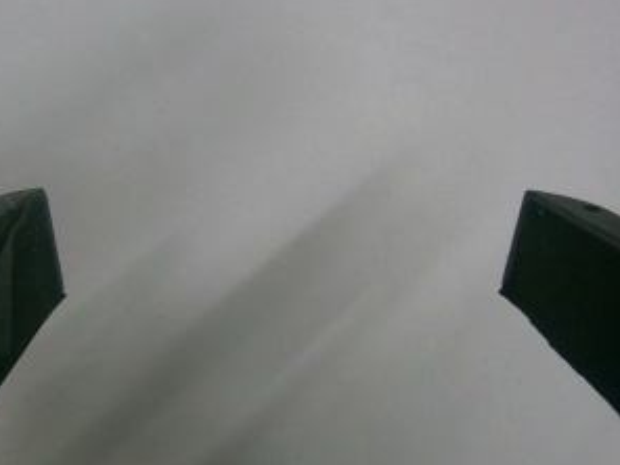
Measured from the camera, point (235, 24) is 5 in away.
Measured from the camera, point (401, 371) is 5 in away.
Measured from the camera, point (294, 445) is 5 in away.
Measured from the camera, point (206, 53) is 5 in away.
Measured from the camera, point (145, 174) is 5 in away.
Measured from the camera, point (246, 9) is 5 in away.
